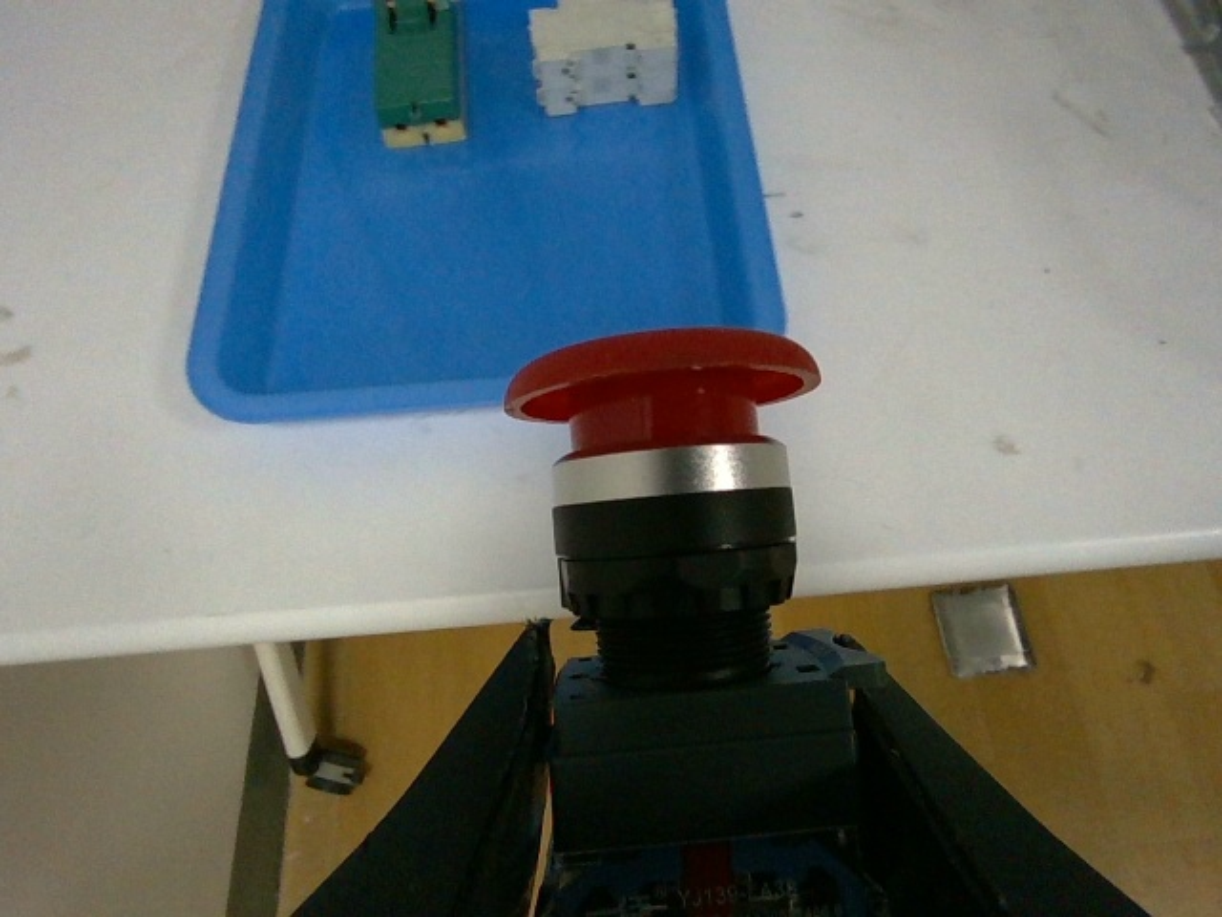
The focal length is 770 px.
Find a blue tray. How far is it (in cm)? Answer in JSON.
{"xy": [480, 268], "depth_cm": 39.3}
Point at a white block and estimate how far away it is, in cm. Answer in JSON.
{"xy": [606, 50], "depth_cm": 41.2}
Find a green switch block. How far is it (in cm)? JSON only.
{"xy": [417, 73], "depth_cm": 41.9}
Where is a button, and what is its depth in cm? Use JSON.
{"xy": [663, 383], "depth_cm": 8.3}
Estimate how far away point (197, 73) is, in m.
0.457
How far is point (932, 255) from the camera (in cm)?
38.8
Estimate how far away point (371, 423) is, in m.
0.355
